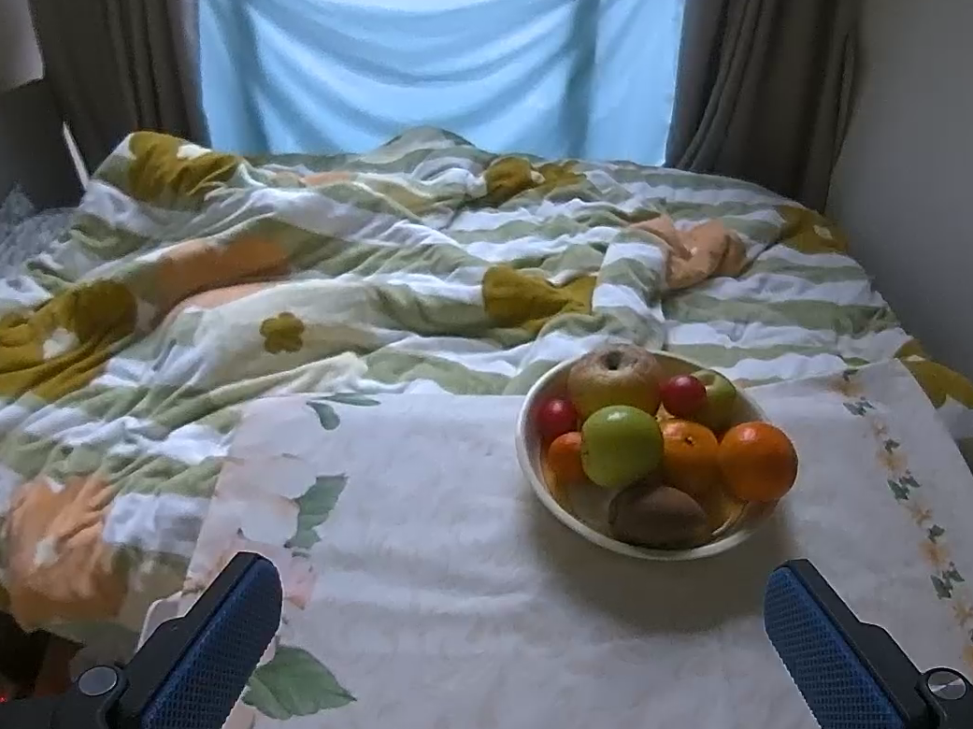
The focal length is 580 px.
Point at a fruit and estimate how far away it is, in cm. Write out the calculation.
Position in the image: (653, 446)
Opposite edges: (622, 406), (622, 490)
Size in pixels = 490 − 406 = 84 px
True size ≈ 5.3 cm
Depth = focal length × true size / size in pixels = 580 × 5.3 / 84 = 36.6 cm
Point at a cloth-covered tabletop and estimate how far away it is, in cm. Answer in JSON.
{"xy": [529, 713], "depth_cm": 29.4}
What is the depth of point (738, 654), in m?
0.322
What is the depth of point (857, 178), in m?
1.202
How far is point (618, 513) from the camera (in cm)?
35.1
